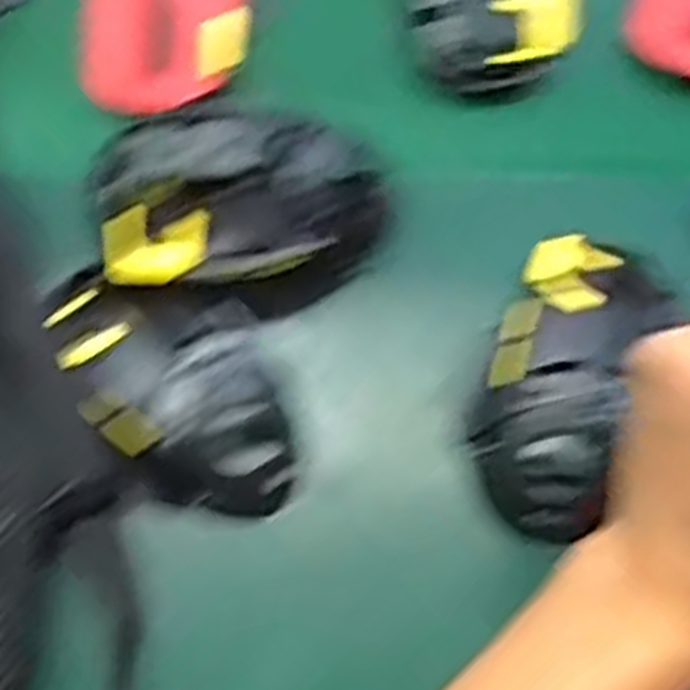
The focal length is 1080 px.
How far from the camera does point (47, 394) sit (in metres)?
0.38

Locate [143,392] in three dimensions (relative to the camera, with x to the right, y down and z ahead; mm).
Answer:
(-74, 18, 391)

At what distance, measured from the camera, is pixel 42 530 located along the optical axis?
373 millimetres

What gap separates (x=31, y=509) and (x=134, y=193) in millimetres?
125

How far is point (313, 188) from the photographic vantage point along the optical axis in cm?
40.5

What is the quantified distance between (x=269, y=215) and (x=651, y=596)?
186 millimetres

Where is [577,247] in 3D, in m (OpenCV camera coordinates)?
(0.089, -0.037, 0.432)

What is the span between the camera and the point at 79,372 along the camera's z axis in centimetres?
39.2

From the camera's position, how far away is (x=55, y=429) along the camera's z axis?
1.255ft

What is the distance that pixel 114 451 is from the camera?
390 millimetres

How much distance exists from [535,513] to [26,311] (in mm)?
200

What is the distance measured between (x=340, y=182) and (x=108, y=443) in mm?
131

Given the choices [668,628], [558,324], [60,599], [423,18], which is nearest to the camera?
[668,628]

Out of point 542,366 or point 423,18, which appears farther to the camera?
point 423,18

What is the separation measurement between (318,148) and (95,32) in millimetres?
130

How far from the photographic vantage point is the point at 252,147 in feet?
1.32

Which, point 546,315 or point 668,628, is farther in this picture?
point 546,315

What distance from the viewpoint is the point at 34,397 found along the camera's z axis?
381 millimetres

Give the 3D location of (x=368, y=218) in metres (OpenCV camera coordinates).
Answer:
(0.008, -0.048, 0.421)

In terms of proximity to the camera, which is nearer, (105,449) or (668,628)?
(668,628)

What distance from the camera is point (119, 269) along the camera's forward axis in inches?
15.85

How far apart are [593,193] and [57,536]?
0.25 meters

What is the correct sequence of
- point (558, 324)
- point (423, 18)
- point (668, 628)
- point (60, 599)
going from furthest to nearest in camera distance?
point (423, 18) → point (558, 324) → point (60, 599) → point (668, 628)
